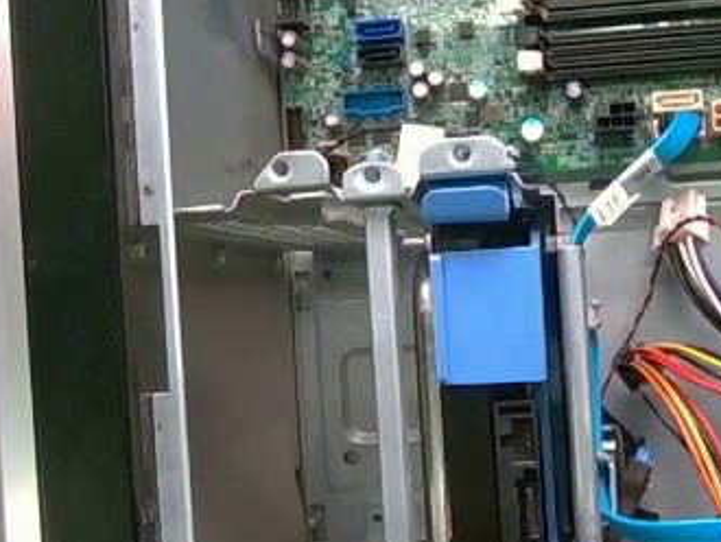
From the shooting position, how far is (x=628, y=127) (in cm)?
29.4

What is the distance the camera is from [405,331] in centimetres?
17.6

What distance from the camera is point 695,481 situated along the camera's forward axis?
296 millimetres

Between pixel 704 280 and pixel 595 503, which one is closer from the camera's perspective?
pixel 595 503

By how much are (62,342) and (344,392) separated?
0.173 m

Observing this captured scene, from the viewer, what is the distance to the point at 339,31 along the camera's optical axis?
12.57 inches

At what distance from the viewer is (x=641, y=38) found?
0.959ft

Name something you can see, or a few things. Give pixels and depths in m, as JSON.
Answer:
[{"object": "disk", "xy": [490, 300], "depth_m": 0.168}, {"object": "drive cage", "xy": [387, 409], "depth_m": 0.175}]

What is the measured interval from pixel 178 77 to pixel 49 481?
0.400 ft

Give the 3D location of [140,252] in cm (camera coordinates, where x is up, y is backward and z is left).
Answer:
(0.3, -17.0, 4.1)

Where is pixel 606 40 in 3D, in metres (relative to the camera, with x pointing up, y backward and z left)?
(0.080, -0.294, -0.086)

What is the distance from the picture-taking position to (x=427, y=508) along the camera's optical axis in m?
0.174

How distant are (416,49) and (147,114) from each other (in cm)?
16.2

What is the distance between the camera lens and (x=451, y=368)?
6.63 inches

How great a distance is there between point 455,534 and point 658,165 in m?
0.135

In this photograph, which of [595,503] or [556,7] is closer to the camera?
[595,503]

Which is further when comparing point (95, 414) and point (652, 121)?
point (652, 121)

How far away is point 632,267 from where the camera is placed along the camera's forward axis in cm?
30.5
